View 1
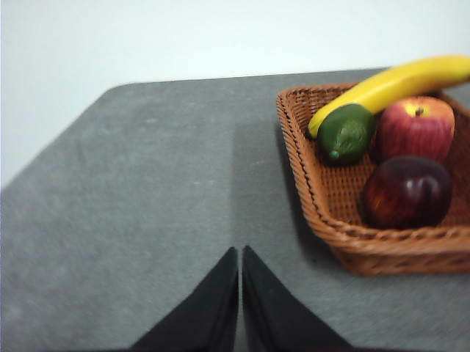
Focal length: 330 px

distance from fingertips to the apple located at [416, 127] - 26 centimeters
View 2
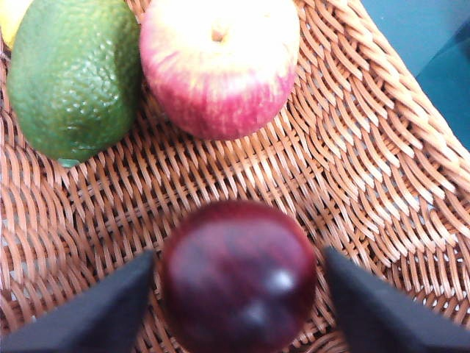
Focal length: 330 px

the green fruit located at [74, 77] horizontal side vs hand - Left
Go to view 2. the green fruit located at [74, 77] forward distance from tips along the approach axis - 4 centimeters
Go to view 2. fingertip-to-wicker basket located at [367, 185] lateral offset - Right by 6 centimeters
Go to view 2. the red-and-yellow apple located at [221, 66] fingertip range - 7 centimeters
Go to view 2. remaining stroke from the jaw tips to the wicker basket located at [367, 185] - 5 centimeters
